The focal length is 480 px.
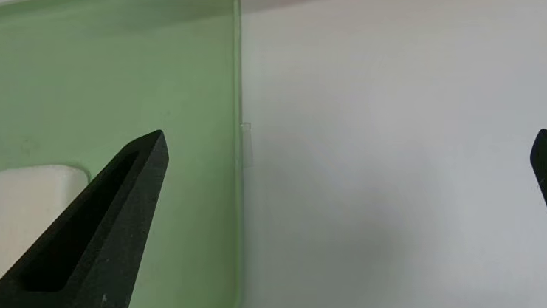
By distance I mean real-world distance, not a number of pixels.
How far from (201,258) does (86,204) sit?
21.4 centimetres

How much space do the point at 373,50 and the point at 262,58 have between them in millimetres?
76

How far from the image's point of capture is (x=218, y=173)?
31.3 cm

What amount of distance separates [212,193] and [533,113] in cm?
20.1

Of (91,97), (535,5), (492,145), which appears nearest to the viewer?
(492,145)

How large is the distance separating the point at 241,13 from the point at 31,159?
0.605 feet

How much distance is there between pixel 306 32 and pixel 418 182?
0.131m

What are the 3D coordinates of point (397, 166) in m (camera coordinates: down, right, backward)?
(0.008, 0.075, -0.283)

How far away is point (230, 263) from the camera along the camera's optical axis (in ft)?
0.956

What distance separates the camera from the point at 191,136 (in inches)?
12.90

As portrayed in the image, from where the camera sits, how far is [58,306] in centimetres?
6.9

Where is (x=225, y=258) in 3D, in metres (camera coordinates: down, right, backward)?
(0.064, -0.029, -0.293)

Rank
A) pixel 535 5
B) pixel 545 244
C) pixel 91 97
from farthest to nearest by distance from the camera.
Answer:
1. pixel 91 97
2. pixel 535 5
3. pixel 545 244

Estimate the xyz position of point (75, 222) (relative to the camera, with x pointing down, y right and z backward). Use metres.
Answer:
(0.012, -0.035, -0.087)

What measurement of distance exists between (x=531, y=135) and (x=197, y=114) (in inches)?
8.32

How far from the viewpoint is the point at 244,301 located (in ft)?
0.925

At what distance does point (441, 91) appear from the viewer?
291 mm

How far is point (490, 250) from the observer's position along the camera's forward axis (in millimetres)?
253

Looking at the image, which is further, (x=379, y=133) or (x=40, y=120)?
(x=40, y=120)

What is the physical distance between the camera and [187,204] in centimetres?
31.2

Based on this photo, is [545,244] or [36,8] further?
[36,8]

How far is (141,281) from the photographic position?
0.303 meters
